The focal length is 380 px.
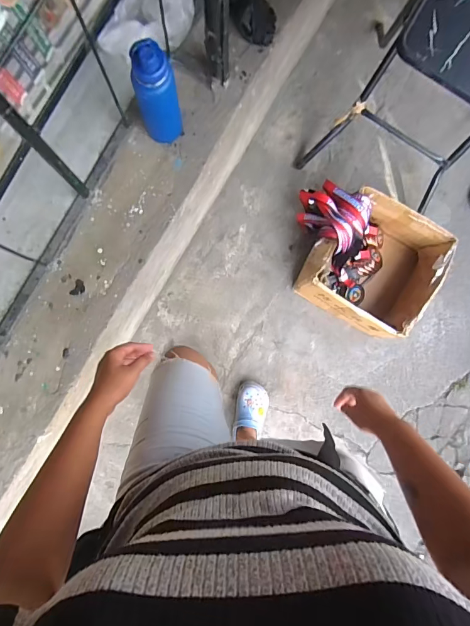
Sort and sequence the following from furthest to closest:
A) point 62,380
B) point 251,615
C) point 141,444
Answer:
point 62,380
point 141,444
point 251,615

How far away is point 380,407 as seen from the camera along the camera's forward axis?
1.812 ft

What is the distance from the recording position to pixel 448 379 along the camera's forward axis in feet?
4.637

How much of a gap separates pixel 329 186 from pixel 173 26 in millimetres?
587

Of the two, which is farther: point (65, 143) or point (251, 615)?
point (65, 143)

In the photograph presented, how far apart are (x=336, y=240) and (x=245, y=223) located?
34.4cm

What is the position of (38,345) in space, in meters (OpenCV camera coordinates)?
(-0.503, 0.084, 0.959)

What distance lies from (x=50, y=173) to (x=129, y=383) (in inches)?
27.03

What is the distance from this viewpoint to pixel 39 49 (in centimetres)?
86.9

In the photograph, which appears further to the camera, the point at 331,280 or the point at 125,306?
the point at 331,280

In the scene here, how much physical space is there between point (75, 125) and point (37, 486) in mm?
891

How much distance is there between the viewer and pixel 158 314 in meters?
1.332

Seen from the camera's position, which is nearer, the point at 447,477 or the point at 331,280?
the point at 447,477

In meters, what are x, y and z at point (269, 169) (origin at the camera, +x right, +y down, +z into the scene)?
(0.120, -0.494, 1.369)

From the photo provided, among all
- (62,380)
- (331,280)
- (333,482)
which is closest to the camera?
(333,482)

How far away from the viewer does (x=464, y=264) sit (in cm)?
143.1

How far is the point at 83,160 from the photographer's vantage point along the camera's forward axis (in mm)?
978

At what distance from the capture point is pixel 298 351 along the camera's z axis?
1352 millimetres

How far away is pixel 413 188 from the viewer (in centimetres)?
146.1

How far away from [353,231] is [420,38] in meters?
0.556

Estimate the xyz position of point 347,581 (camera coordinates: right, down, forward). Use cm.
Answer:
(5.7, 13.5, 18.6)

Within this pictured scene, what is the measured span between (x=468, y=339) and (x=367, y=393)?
1.032 metres

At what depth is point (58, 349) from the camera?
95.3 cm
